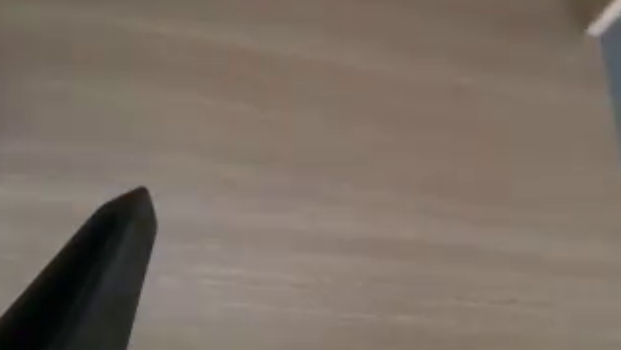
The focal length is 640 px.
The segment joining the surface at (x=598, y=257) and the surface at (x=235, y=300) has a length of 28.8 centimeters.
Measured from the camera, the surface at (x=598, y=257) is 48.0 centimeters away.
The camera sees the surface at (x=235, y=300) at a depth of 38.9 centimeters.
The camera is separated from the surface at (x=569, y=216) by 48.9 centimeters.
